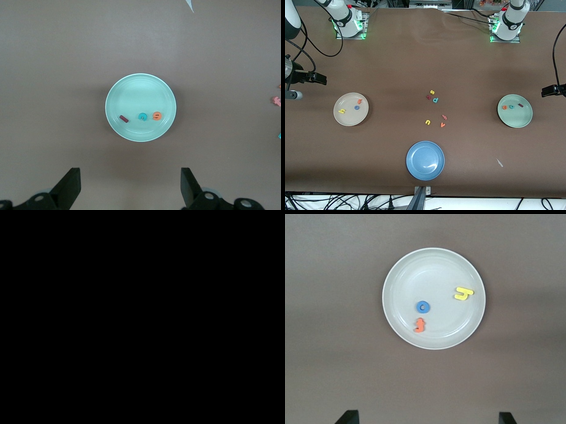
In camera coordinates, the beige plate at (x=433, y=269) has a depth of 45.1 centimetres.
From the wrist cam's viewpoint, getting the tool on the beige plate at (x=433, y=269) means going up.
